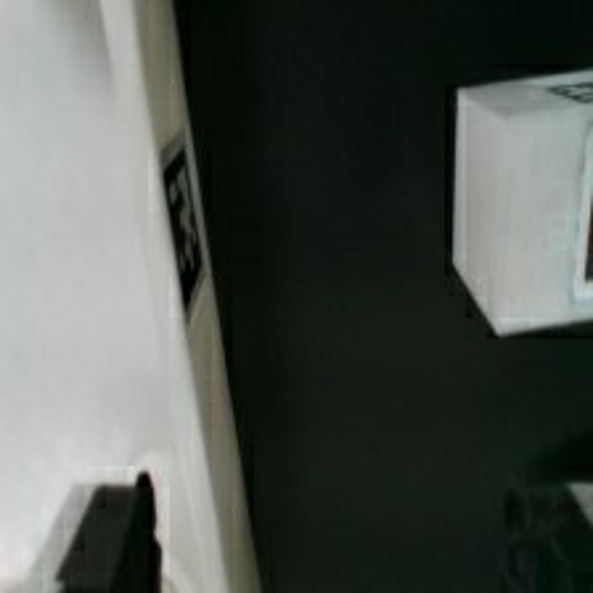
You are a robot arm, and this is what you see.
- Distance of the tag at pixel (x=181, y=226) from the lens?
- 4.1 in.
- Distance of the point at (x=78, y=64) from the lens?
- 4.5 in.
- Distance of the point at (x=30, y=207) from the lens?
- 4.8 in.
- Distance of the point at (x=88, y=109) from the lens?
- 4.6 in.
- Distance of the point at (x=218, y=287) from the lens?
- 5.1 in.
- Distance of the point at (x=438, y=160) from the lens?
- 4.9 in.
